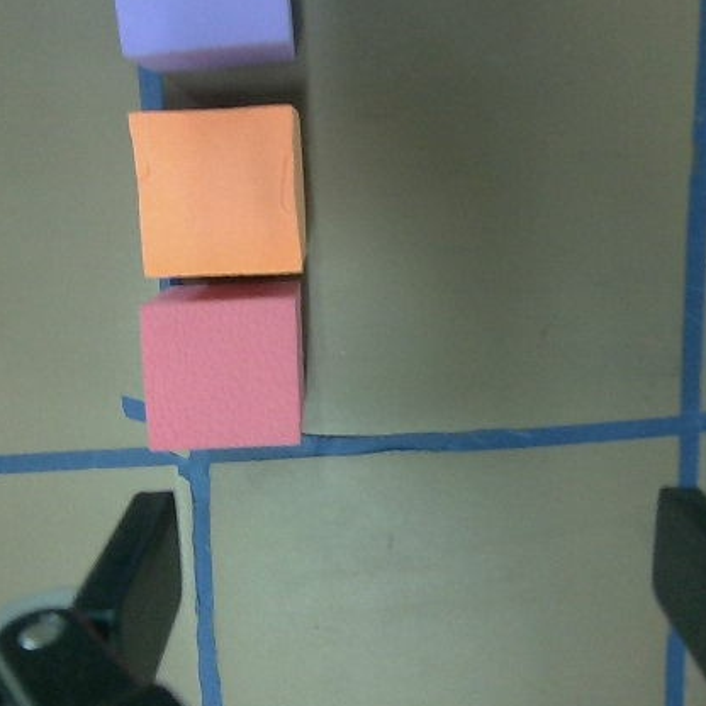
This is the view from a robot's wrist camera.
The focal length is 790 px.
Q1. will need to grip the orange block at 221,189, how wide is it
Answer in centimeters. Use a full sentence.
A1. The width across the orange block at 221,189 works out to 6.2 centimeters.

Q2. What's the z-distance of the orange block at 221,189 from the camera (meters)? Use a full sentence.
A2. The orange block at 221,189 appears at a camera distance of 0.298 meters.

